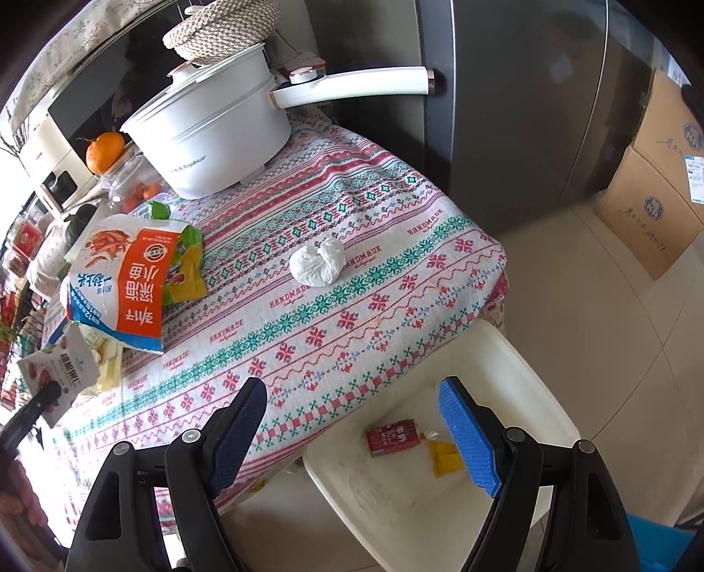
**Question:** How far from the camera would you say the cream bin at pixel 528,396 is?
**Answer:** 8.9 inches.

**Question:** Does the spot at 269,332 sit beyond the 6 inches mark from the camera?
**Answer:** Yes.

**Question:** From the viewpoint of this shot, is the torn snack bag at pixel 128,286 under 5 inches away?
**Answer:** No.

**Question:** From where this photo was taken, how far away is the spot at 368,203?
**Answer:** 10.6 inches.

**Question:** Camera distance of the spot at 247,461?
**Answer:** 7.0 inches.

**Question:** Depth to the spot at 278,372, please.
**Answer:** 8.2 inches.

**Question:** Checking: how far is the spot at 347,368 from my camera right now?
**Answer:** 7.6 inches.

